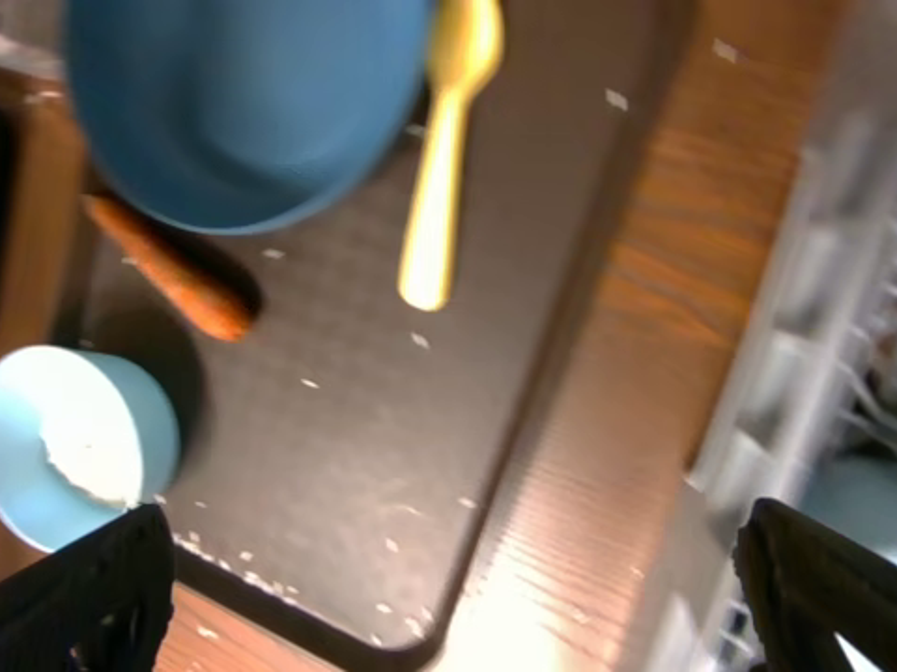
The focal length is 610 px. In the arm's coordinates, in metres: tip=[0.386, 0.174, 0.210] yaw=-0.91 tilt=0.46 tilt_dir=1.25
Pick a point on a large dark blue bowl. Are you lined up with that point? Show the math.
Large dark blue bowl: pixel (245, 96)
Going straight down, the gripper lands at: (561, 382)
Error right in the picture ≈ -0.174 m
Error up in the picture ≈ 0.154 m
Picture right, in the arm's axes = (cos(yaw), sin(yaw)) = (cos(-0.91), sin(-0.91)) = (0.614, -0.790)
Picture up, in the arm's axes = (-sin(yaw), cos(yaw)) = (0.790, 0.614)
Move = error right · picture right + error up · picture up = -0.174 · (0.614, -0.790) + 0.154 · (0.790, 0.614) = (0.015, 0.232) m
Target = tip + move = (0.386, 0.174) + (0.015, 0.232) = (0.401, 0.406) m
Length of the move = √(0.015² + 0.232²) = 0.232 m
Lined up (within 0.02 m)? 0.232 ≥ 0.02, so no
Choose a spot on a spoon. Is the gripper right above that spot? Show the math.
Spoon: pixel (481, 49)
Going straight down, the gripper lands at: (561, 382)
Error right in the picture ≈ -0.039 m
Error up in the picture ≈ 0.163 m
Picture right, in the arm's axes = (cos(yaw), sin(yaw)) = (cos(-0.91), sin(-0.91)) = (0.614, -0.790)
Picture up, in the arm's axes = (-sin(yaw), cos(yaw)) = (0.790, 0.614)
Move = error right · picture right + error up · picture up = -0.039 · (0.614, -0.790) + 0.163 · (0.790, 0.614) = (0.105, 0.131) m
Target = tip + move = (0.386, 0.174) + (0.105, 0.131) = (0.491, 0.305) m
Length of the move = √(0.105² + 0.131²) = 0.168 m
Lined up (within 0.02 m)? 0.168 ≥ 0.02, so no
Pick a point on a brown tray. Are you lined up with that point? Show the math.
Brown tray: pixel (357, 413)
Going straight down, the gripper lands at: (561, 382)
Error right in the picture ≈ -0.110 m
Error up in the picture ≈ -0.021 m
Picture right, in the arm's axes = (cos(yaw), sin(yaw)) = (cos(-0.91), sin(-0.91)) = (0.614, -0.790)
Picture up, in the arm's axes = (-sin(yaw), cos(yaw)) = (0.790, 0.614)
Move = error right · picture right + error up · picture up = -0.110 · (0.614, -0.790) + (-0.021) · (0.790, 0.614) = (-0.084, 0.074) m
Target = tip + move = (0.386, 0.174) + (-0.084, 0.074) = (0.302, 0.248) m
Length of the move = √((-0.084)² + 0.074²) = 0.112 m
Lined up (within 0.02 m)? 0.112 ≥ 0.02, so no
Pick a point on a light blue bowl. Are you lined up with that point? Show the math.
Light blue bowl: pixel (49, 383)
Going straight down, the gripper lands at: (561, 382)
Error right in the picture ≈ -0.297 m
Error up in the picture ≈ -0.009 m
Picture right, in the arm's axes = (cos(yaw), sin(yaw)) = (cos(-0.91), sin(-0.91)) = (0.614, -0.790)
Picture up, in the arm's axes = (-sin(yaw), cos(yaw)) = (0.790, 0.614)
Move = error right · picture right + error up · picture up = -0.297 · (0.614, -0.790) + (-0.009) · (0.790, 0.614) = (-0.189, 0.229) m
Target = tip + move = (0.386, 0.174) + (-0.189, 0.229) = (0.197, 0.403) m
Length of the move = √((-0.189)² + 0.229²) = 0.297 m
Lined up (within 0.02 m)? 0.297 ≥ 0.02, so no
